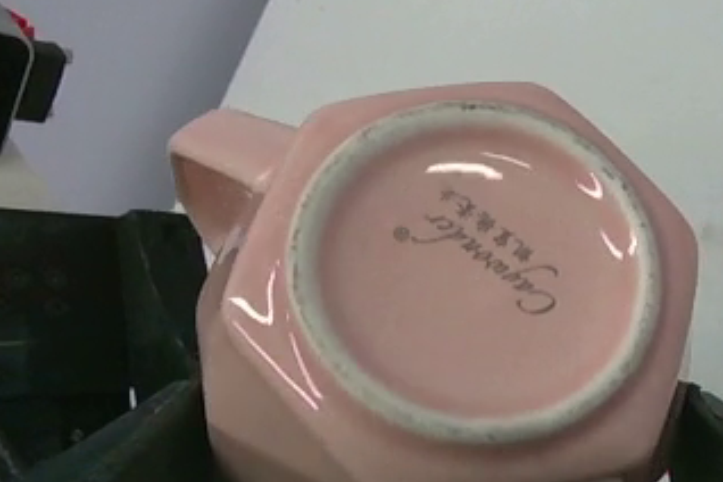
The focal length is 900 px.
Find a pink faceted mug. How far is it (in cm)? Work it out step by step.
Location: (449, 298)
Edges: (203, 386), (688, 321)
Size in pixels = sqrt((688 - 203)^2 + (386 - 321)^2) = 489 px
Actual size: about 6.2 cm
Distance from the camera = focal length * actual size / size in pixels = 900 * 6.2 / 489 = 11.4 cm
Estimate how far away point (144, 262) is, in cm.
24.6
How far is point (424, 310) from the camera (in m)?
0.106
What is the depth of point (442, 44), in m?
0.679
